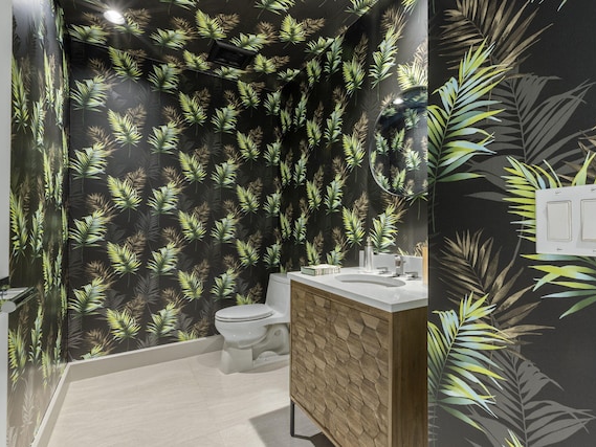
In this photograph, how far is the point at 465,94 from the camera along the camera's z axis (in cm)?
68

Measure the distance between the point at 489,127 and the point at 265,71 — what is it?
2.58 meters

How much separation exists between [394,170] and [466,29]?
3.83 feet

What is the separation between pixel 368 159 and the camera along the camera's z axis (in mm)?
2031

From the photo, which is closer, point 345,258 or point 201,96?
point 345,258

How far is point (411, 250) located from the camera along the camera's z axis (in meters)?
1.71

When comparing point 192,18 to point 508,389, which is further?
point 192,18

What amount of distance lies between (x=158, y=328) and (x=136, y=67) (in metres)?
2.21

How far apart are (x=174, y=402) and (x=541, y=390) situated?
7.21 ft

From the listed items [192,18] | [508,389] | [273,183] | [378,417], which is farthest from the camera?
[273,183]

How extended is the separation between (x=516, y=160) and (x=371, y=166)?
4.64ft

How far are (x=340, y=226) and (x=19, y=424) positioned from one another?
6.30ft

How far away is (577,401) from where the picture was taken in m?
0.51

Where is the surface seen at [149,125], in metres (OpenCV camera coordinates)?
(-1.26, -0.83, 2.69)

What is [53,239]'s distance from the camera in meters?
1.96

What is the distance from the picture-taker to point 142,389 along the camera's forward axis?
2284 mm

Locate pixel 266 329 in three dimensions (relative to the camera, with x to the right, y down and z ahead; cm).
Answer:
(-26, 88, 260)

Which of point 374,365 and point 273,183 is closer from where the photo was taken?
point 374,365

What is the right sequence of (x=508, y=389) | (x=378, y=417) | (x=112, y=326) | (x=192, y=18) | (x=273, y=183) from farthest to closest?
(x=273, y=183)
(x=112, y=326)
(x=192, y=18)
(x=378, y=417)
(x=508, y=389)

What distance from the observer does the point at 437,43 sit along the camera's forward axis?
0.74 metres

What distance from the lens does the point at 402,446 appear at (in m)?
1.11

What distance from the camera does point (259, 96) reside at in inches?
123

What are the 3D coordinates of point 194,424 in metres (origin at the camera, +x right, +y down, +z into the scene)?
(-0.61, 1.19, 1.87)
